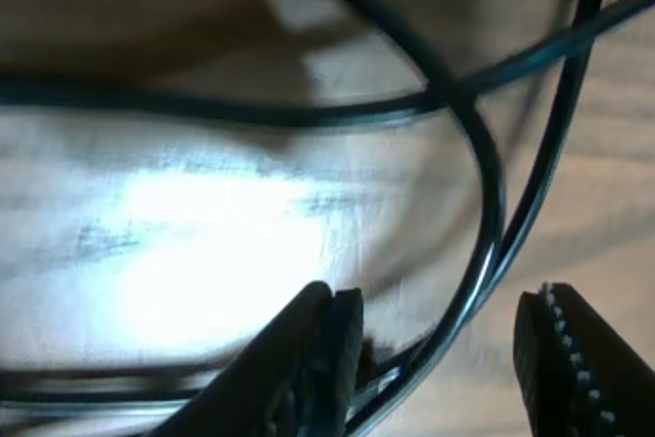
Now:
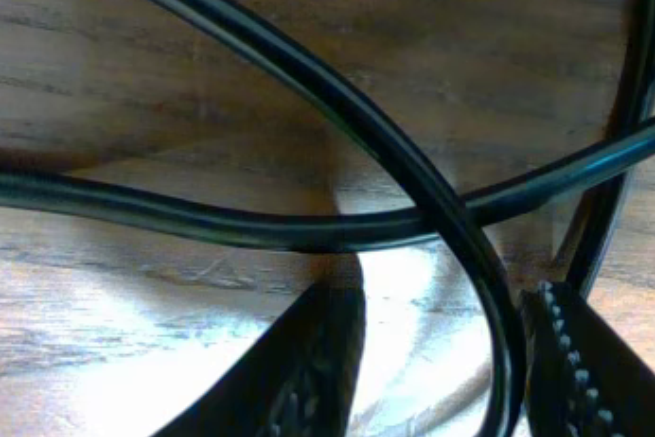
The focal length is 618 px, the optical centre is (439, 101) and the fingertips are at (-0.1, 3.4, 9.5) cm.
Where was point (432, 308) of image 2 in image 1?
[415, 179]
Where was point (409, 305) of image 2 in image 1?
[395, 179]
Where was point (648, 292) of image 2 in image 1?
[577, 159]
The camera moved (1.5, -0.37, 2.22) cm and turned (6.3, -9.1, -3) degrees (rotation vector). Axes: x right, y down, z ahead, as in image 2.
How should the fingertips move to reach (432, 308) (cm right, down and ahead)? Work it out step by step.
Same point in image 1: (415, 179)
Lens distortion: small
Corrected for the turn = (415, 179) rotated by (-6.3, 9.1, 3) degrees = (508, 251)
Disparity in x = 508 - 432 = 76 px
Pixels from centre = 508 - 439 = 69 px
Depth = (focal length × move right - pixels from centre × move ahead) / disparity = (618 × 1.5 - 69 × 2.22) / 76 = (927 - 153.18) / 76 = 773.82 / 76 = 10.2 cm
Right of the camera = (x - centre x) × depth / focal length = (432 - 439) × 10.2 / 618 = -0.1 cm
Down from the camera = (y - centre y) × depth / focal length = (308 - 101) × 10.2 / 618 = 3.4 cm
Offset = (right, down, depth) - fingertips = (-0.1, 3.4, 10.2) - (-0.1, 3.4, 9.5) = (0.0, 0.0, 0.7) cm
Would the fingertips close on that exact spot? maybe
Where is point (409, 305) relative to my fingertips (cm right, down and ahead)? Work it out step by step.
Same point in image 1: (395, 179)
Lens distortion: small
Corrected for the turn = (395, 179) rotated by (-6.3, 9.1, 3) degrees = (488, 250)
Disparity in x = 488 - 409 = 79 px
Pixels from centre = 488 - 439 = 49 px
Depth = (focal length × move right - pixels from centre × move ahead) / disparity = (618 × 1.5 - 49 × 2.22) / 79 = (927 - 108.78) / 79 = 818.22 / 79 = 10.4 cm
Right of the camera = (x - centre x) × depth / focal length = (409 - 439) × 10.4 / 618 = -0.5 cm
Down from the camera = (y - centre y) × depth / focal length = (305 - 101) × 10.4 / 618 = 3.4 cm
Offset = (right, down, depth) - fingertips = (-0.5, 3.4, 10.4) - (-0.1, 3.4, 9.5) = (-0.4, 0.0, 0.9) cm
Would the fingertips close on that exact spot? maybe
